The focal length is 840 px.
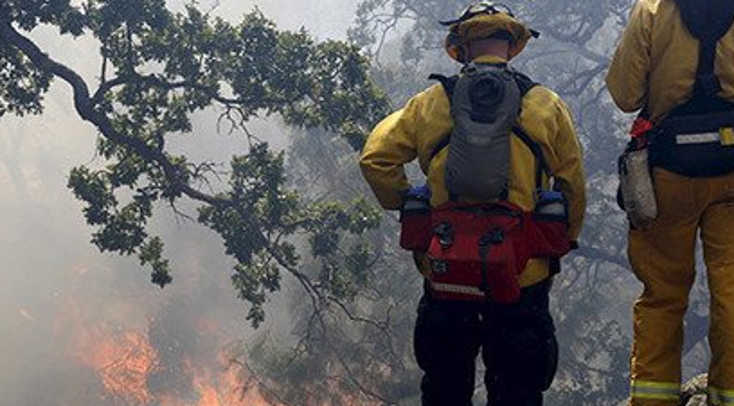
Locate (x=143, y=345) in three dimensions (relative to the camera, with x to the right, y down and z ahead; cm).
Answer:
(-1190, 760, 4499)

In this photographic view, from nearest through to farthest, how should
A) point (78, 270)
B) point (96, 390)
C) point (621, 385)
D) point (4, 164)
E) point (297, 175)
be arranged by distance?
point (621, 385) → point (297, 175) → point (96, 390) → point (78, 270) → point (4, 164)

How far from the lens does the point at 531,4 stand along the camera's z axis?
62.6 feet

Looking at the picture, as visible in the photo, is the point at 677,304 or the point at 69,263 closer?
the point at 677,304

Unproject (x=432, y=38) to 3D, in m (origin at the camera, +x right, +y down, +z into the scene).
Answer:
(1.73, -4.30, 21.78)

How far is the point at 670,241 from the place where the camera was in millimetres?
3605

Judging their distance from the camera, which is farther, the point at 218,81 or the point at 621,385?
the point at 621,385

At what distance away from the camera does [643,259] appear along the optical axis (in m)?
3.67

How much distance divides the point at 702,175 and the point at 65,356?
48813 millimetres

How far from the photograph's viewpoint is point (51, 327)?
51.0 m

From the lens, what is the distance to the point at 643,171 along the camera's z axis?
11.7 feet

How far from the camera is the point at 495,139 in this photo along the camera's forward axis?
3607 millimetres

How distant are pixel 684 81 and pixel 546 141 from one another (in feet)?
2.08

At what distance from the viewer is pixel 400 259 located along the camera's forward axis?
19198 millimetres

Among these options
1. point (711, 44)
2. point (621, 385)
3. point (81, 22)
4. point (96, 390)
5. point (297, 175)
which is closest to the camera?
point (711, 44)

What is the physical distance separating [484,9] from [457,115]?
23.1 inches

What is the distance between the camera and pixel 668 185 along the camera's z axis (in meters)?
3.53

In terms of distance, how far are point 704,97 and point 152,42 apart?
770cm

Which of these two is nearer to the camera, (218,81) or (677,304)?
(677,304)

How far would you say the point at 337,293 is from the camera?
9948mm

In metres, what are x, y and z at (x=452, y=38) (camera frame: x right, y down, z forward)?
(0.41, -0.79, 4.01)

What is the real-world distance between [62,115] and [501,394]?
76465 mm

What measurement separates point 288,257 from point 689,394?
20.3 feet
